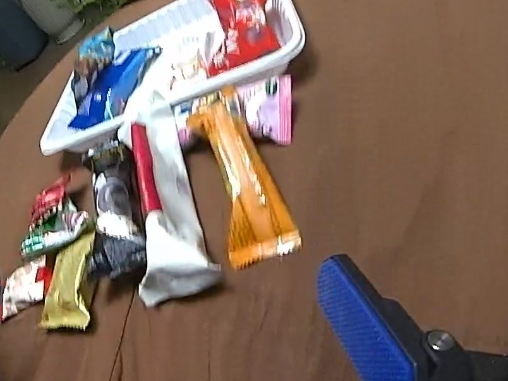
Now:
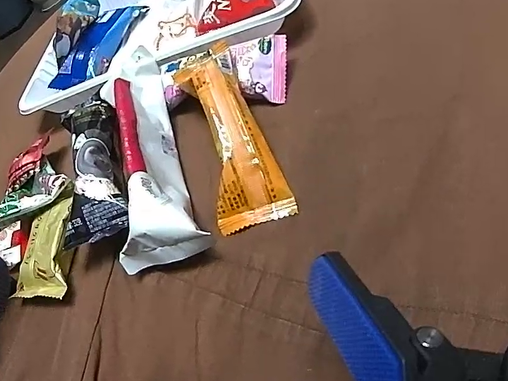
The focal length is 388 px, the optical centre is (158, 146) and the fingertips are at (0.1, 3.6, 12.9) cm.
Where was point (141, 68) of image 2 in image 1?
[156, 111]
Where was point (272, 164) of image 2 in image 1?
[277, 201]
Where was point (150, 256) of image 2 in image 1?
[166, 288]
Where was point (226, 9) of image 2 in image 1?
[235, 52]
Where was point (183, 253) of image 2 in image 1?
[197, 285]
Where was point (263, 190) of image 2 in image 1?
[269, 226]
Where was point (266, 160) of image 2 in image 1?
[272, 197]
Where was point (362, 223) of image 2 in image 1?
[363, 254]
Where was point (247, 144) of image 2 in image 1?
[254, 183]
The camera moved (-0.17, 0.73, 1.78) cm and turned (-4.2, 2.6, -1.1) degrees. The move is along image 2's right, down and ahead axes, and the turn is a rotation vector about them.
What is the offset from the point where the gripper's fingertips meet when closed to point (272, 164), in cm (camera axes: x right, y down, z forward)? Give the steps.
Same point in image 1: (277, 201)
Lens distortion: too large to triangulate
Depth by eye ≈ 18.6 cm
Right of the camera = (x - centre x) · depth / focal length = (272 - 158) · 18.6 / 388 = 5.5 cm
Down from the camera = (y - centre y) · depth / focal length = (164 - 146) · 18.6 / 388 = 0.9 cm
Offset = (right, down, depth) - fingertips = (5.5, 0.9, 18.6) - (0.1, 3.6, 12.9) = (5.4, -2.7, 5.7) cm
If I closed now, would that point be between the fingertips? no
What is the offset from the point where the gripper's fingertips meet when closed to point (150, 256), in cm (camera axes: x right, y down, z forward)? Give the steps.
Same point in image 1: (166, 288)
Lens distortion: small
With the camera's turn undone = (166, 288) rotated by (4.2, -2.6, 1.1) degrees = (146, 257)
Parallax in x = 146 - 150 = -4 px, too small to triangulate
Depth by eye ≈ 19.4 cm
Right of the camera = (x - centre x) · depth / focal length = (150 - 158) · 19.4 / 388 = -0.4 cm
Down from the camera = (y - centre y) · depth / focal length = (256 - 146) · 19.4 / 388 = 5.5 cm
Offset = (right, down, depth) - fingertips = (-0.4, 5.5, 19.4) - (0.1, 3.6, 12.9) = (-0.5, 1.9, 6.5) cm
If I closed now, would that point be between the fingertips? no
